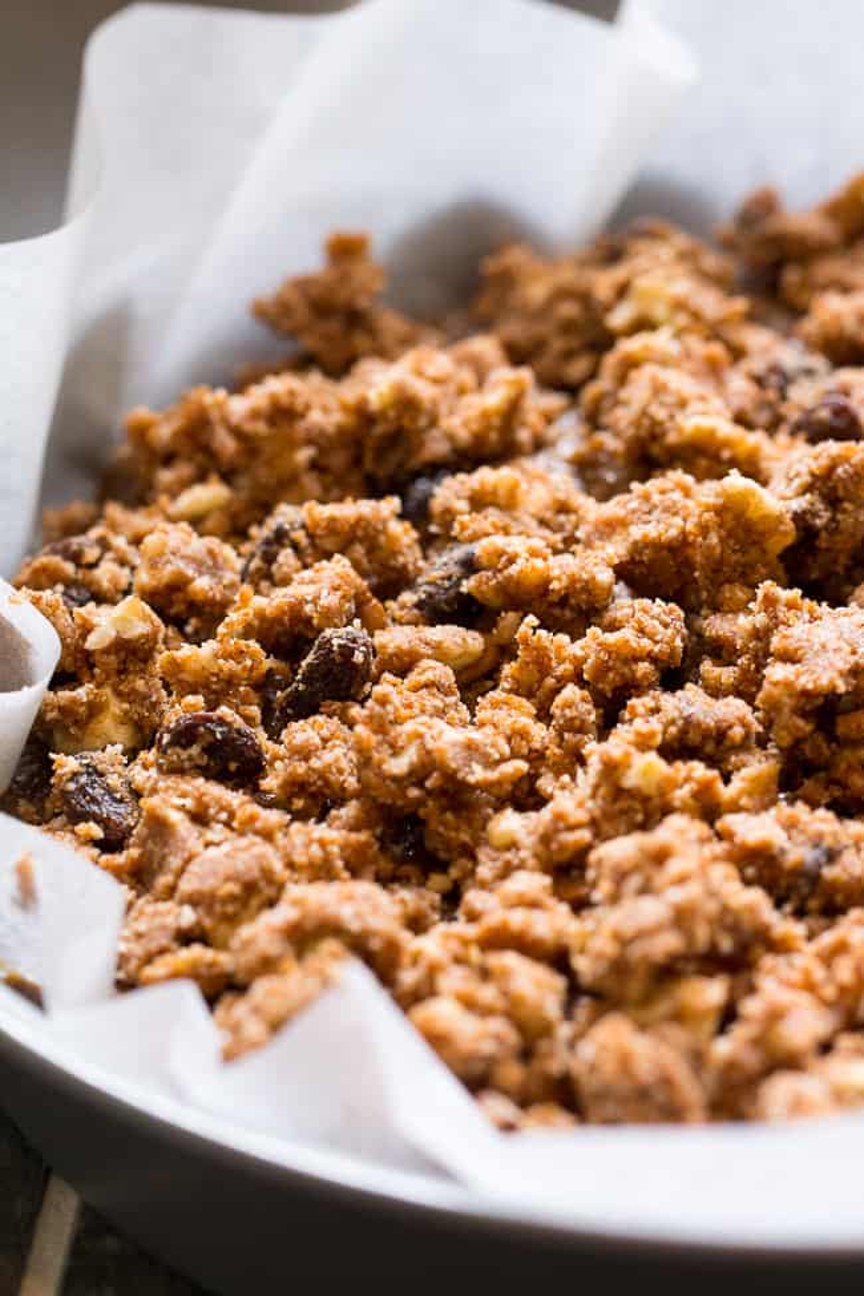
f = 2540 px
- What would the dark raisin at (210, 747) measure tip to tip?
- 1.3 centimetres
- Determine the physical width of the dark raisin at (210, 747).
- 0.8 centimetres
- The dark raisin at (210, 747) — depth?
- 30.5 centimetres
